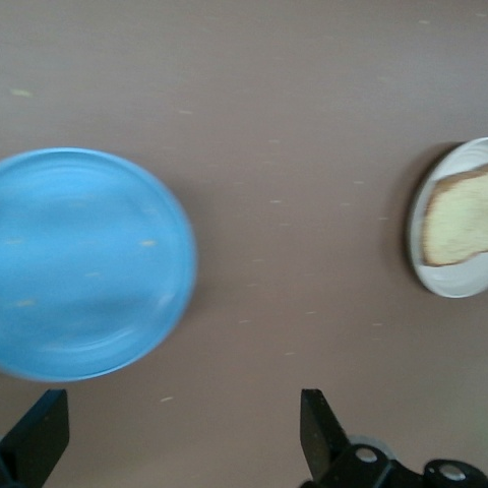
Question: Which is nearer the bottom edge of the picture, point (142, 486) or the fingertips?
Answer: point (142, 486)

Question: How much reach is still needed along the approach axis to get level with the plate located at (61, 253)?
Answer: 17.3 cm

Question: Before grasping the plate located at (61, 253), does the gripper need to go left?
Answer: yes

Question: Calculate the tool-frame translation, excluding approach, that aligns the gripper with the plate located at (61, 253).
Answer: 11.6 cm left, 4.3 cm up

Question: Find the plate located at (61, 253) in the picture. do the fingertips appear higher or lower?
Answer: lower

